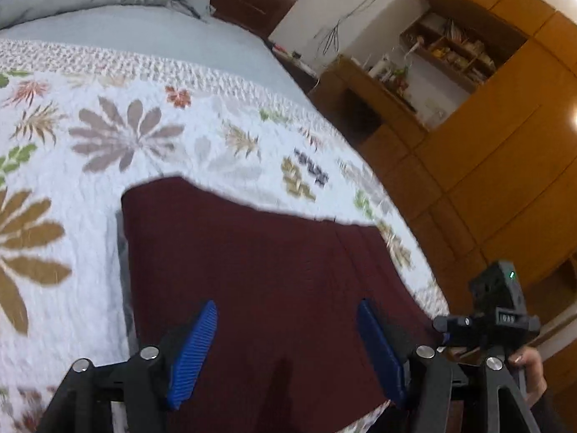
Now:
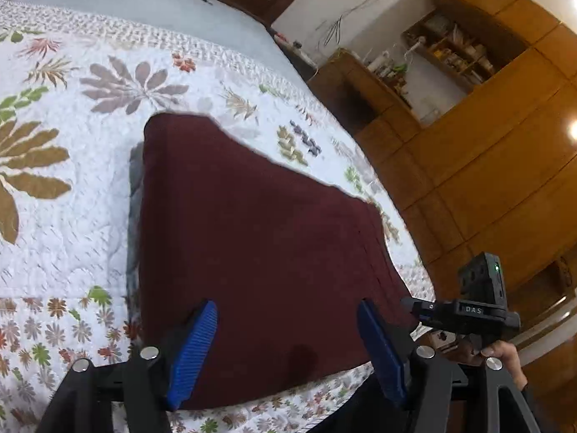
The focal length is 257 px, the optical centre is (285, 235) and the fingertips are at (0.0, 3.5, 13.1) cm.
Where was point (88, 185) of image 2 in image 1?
[88, 265]
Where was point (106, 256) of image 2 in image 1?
[118, 342]
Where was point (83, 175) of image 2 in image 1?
[81, 253]
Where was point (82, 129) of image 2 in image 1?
[75, 195]
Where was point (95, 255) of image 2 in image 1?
[107, 342]
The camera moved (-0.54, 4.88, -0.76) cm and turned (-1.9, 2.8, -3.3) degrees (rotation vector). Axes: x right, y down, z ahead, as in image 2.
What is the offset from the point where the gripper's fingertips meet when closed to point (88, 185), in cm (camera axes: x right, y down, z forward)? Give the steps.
Match in image 1: (88, 265)
Lens distortion: too large to triangulate
Depth ≈ 15.6 cm
Right of the camera ≈ -15.6 cm
Down from the camera ≈ -3.9 cm
From the fingertips = (right, down, depth) - fingertips = (-15.6, -3.9, 15.6) - (0.0, 3.5, 13.1) = (-15.6, -7.4, 2.5) cm
Between the fingers? no
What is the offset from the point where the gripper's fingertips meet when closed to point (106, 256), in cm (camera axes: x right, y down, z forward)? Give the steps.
Match in image 1: (118, 342)
Lens distortion: too large to triangulate
Depth ≈ 14.7 cm
Right of the camera ≈ -12.5 cm
Down from the camera ≈ 1.5 cm
From the fingertips = (right, down, depth) - fingertips = (-12.5, 1.5, 14.7) - (0.0, 3.5, 13.1) = (-12.5, -2.0, 1.6) cm
Between the fingers? no
